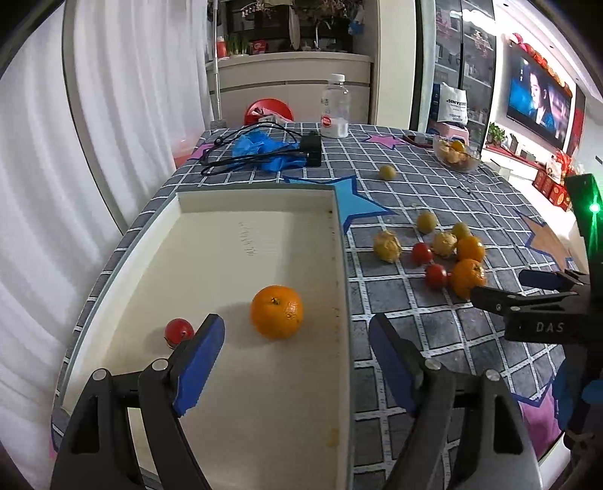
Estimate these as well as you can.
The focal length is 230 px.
Input: Depth reading at point [257, 219] (mm)? Number only.
Output: 266
Input: Which has the larger distance to the camera, point [201, 130] or point [241, 441]?
Output: point [201, 130]
Input: what depth is point [251, 134] at
[mm] Number only.
Output: 425
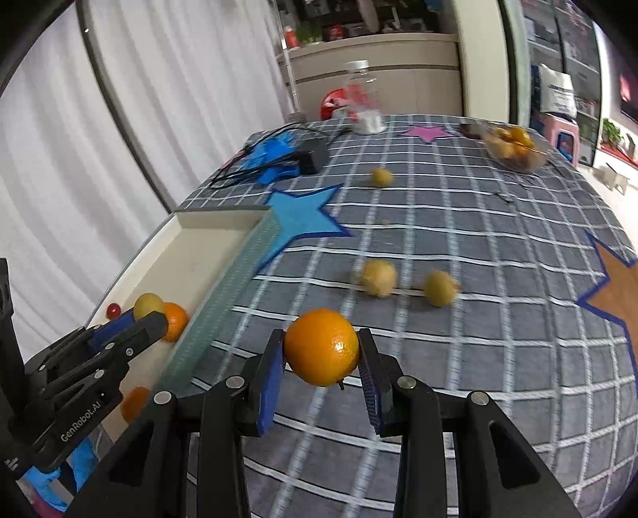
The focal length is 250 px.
Input: Depth reading at point [444, 136] (mm)? Number only.
Output: 373
Input: Which has the larger distance to the camera, point [405, 186] or point [215, 142]?
Output: point [215, 142]
Input: what depth is point [333, 238] at
[mm] Number only.
Output: 249
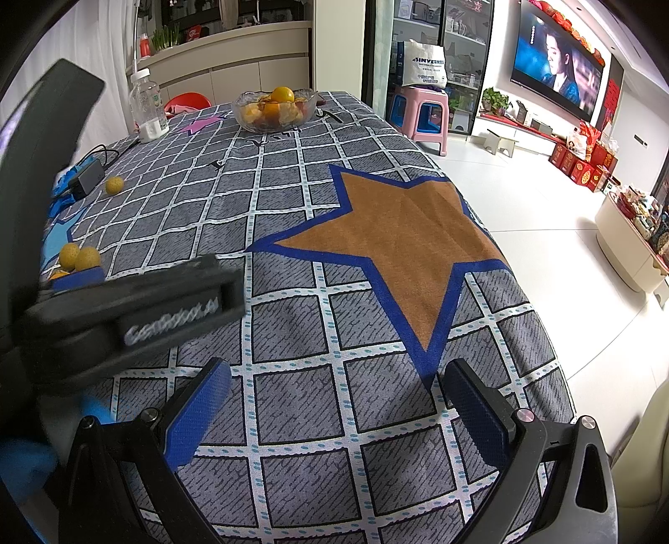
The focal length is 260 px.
Input: Depth reading at point [117, 299] (mm)? Number only.
Output: 50
Input: Which has the larger distance to the camera, point [249, 432] or point [128, 245]?
Output: point [128, 245]
Input: what depth is point [242, 138] at
[mm] Number only.
Output: 293
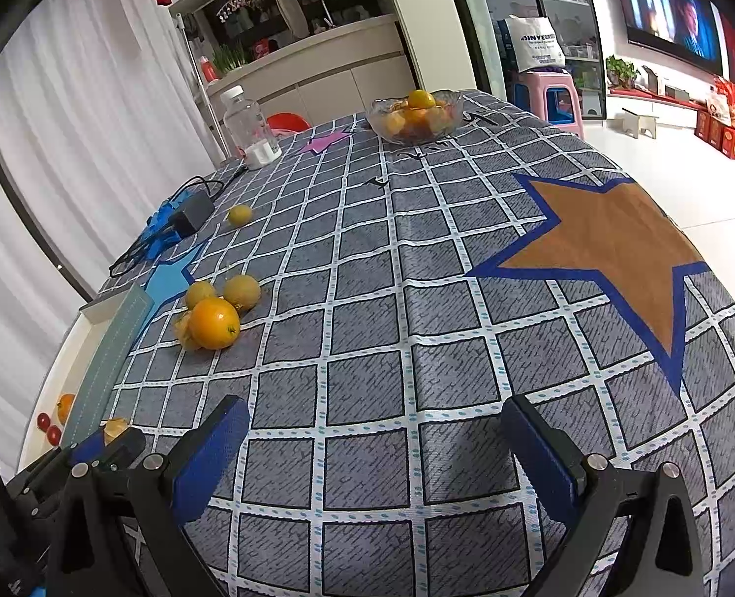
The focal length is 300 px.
Input: Depth reading at point [587, 206] (mm)? Number only.
Output: 166
Input: Which has the larger distance to the camera, point [264, 152] or point [242, 320]?
Output: point [264, 152]
Input: what depth is point [304, 65] at
[mm] Number only.
Output: 1162
